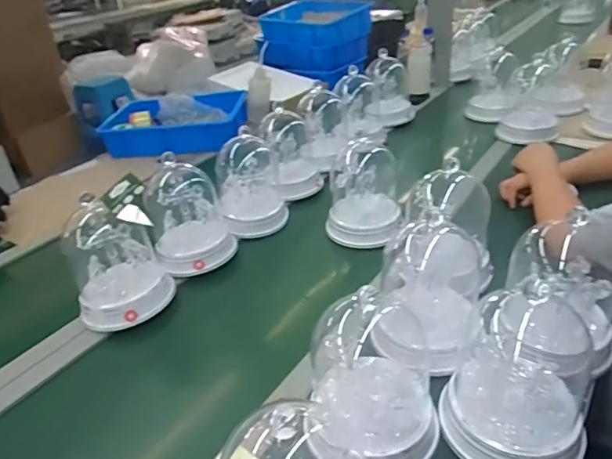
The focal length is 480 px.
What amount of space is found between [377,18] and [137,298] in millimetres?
1646

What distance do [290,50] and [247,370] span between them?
1280 mm

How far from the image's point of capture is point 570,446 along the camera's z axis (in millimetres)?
496

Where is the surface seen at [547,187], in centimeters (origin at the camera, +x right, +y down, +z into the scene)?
(46.0, -8.0, 91.5)

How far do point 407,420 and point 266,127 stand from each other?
72.4 cm

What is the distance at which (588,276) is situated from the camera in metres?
0.565

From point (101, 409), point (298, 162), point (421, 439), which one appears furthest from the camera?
point (298, 162)

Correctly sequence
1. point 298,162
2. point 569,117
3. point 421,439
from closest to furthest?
point 421,439
point 298,162
point 569,117

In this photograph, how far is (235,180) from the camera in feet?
3.122

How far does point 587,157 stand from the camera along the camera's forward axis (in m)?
1.013

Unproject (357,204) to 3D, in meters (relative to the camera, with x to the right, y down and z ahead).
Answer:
(0.102, -0.049, 0.949)

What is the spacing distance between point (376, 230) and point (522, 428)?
474mm

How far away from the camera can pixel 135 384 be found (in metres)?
0.749

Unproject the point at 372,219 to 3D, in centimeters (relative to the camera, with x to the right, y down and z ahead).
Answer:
(12.9, -1.9, 92.8)

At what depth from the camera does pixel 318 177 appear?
3.662ft

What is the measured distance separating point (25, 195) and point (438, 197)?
1023mm

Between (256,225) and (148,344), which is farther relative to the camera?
(256,225)

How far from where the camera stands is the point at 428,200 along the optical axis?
2.369ft

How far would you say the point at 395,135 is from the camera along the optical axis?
143.7cm

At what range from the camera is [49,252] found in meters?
1.070

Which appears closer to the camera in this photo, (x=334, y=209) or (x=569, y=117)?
(x=334, y=209)

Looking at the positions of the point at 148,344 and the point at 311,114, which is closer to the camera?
the point at 148,344

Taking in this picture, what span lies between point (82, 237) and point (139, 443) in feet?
1.081
